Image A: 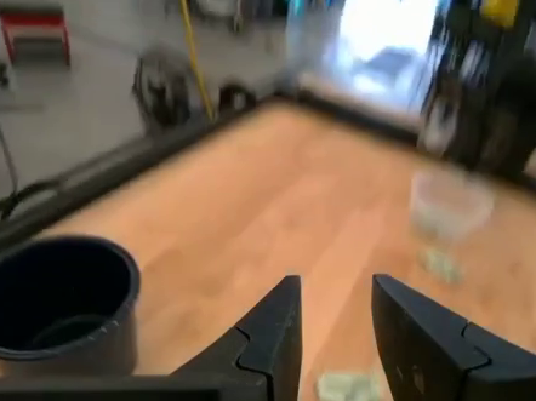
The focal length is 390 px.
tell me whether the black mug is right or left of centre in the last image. left
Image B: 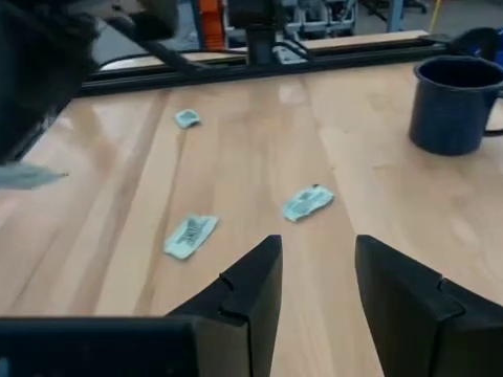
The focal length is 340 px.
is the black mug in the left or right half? right
